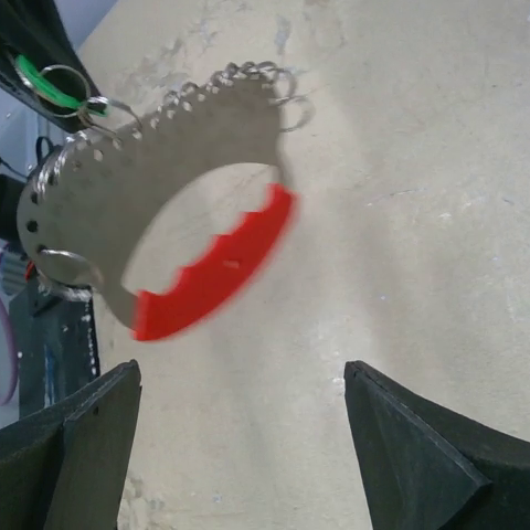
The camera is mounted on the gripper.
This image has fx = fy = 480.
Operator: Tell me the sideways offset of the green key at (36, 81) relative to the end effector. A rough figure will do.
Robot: Estimate: 3 inches left.
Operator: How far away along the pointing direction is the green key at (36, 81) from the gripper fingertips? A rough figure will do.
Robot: Approximately 3 inches.
